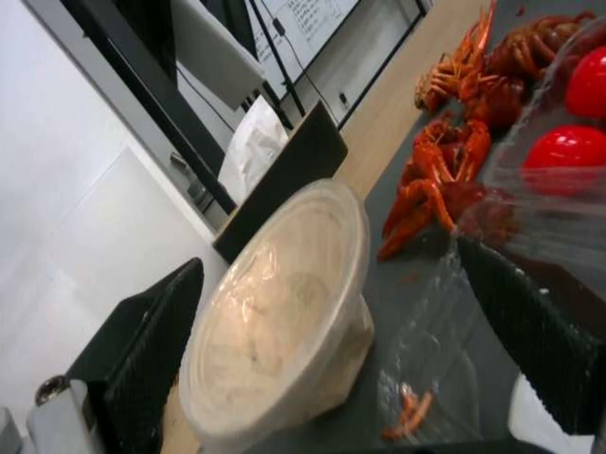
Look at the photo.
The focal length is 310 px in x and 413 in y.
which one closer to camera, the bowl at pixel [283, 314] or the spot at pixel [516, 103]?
the spot at pixel [516, 103]
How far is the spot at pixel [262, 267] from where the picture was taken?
11.3 inches
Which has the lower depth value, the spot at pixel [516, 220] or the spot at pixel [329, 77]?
the spot at pixel [516, 220]
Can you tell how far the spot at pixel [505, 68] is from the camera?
8.6 inches
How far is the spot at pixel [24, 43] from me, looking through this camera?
16.3 inches
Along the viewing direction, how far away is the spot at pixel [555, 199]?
5.1 inches
